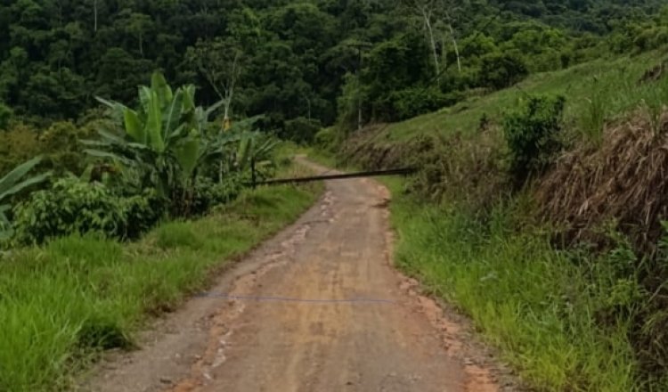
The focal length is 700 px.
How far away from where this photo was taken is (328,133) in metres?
54.5

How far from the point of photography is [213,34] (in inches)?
2670

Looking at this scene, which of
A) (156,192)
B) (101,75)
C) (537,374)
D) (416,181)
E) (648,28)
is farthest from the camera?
(101,75)

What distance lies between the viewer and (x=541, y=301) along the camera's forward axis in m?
6.40

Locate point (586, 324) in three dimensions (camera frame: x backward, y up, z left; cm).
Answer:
(-570, -105, -207)

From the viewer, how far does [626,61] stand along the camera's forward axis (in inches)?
881

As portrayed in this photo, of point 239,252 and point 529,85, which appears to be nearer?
point 239,252

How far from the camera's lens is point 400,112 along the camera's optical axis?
43.6 meters

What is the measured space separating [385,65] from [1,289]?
40317 millimetres

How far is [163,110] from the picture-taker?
13.0 m

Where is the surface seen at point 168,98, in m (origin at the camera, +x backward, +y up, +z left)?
(-13.37, 1.87, 3.17)

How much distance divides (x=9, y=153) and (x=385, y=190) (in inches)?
721

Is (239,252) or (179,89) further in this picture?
(179,89)

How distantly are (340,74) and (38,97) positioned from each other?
2639 cm

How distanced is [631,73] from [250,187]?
11463 mm

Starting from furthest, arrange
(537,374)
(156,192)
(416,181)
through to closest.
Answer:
(416,181), (156,192), (537,374)

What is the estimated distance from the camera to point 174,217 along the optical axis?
45.8 ft

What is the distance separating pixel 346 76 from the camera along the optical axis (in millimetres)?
57156

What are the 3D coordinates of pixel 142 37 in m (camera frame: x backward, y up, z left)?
(-64.81, 14.72, 17.87)

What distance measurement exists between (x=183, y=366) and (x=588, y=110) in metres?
5.24

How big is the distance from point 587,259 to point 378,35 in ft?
189

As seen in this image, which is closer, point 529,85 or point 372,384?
point 372,384

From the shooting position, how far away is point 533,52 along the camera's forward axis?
47219mm
